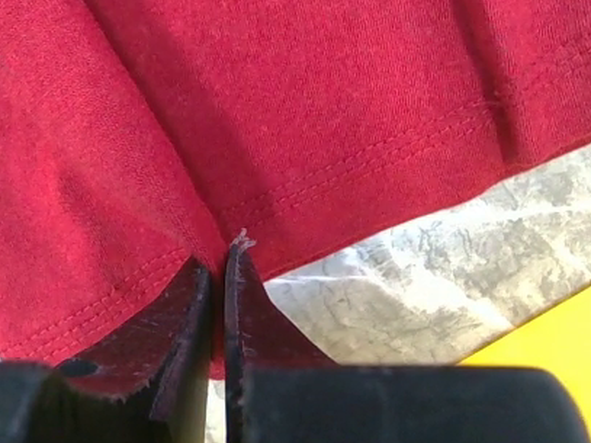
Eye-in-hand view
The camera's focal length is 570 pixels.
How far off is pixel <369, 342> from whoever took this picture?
about 19.7 centimetres
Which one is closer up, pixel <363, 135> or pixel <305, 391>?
pixel <305, 391>
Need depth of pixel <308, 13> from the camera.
about 14.6 centimetres
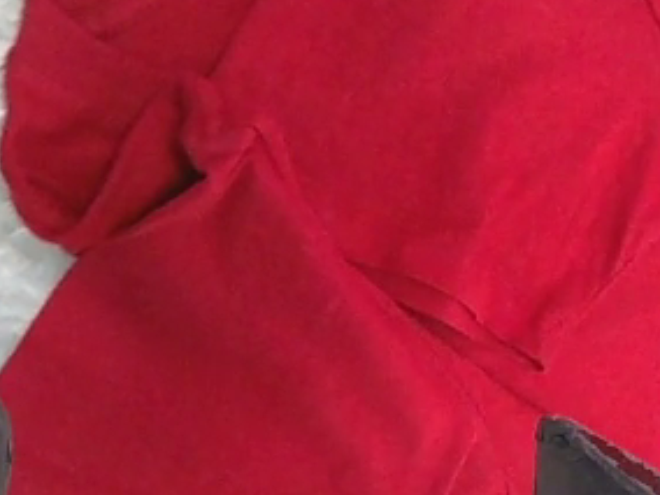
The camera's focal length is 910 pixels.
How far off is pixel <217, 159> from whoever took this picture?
about 28.7 centimetres
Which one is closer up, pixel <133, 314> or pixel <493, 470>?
pixel <133, 314>
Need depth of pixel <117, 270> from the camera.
about 31.1 centimetres
